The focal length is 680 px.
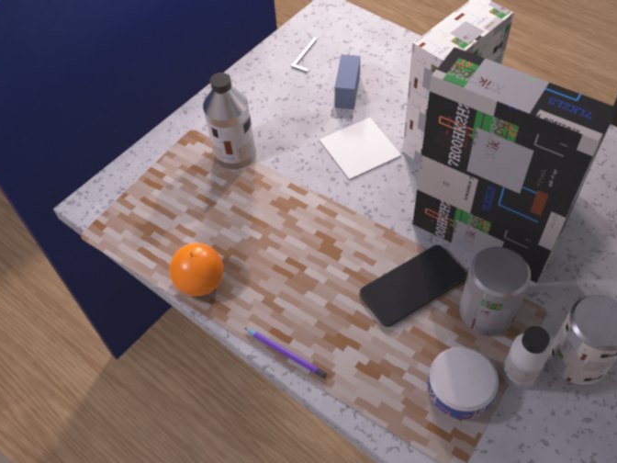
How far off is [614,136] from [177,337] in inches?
45.49

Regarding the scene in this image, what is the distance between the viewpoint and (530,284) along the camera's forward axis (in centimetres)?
95.1

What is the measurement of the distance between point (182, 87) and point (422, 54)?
64.0cm

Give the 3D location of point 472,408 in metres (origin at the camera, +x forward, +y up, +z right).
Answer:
(0.818, -0.213, 0.198)

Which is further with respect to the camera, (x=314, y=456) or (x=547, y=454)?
(x=314, y=456)

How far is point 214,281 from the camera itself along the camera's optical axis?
0.93 metres

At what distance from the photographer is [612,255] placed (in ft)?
3.18

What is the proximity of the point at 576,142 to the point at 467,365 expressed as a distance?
30.2 cm

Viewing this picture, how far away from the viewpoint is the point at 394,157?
3.587ft

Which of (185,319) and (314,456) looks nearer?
(314,456)

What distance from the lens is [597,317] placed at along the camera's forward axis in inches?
31.32

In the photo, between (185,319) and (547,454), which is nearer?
(547,454)

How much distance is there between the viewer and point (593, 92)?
220.4cm

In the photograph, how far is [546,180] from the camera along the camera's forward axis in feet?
2.61

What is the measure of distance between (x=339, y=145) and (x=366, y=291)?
0.922 ft

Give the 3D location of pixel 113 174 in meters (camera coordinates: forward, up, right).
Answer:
(1.106, 0.092, -0.314)

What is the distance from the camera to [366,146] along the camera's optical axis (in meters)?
1.11
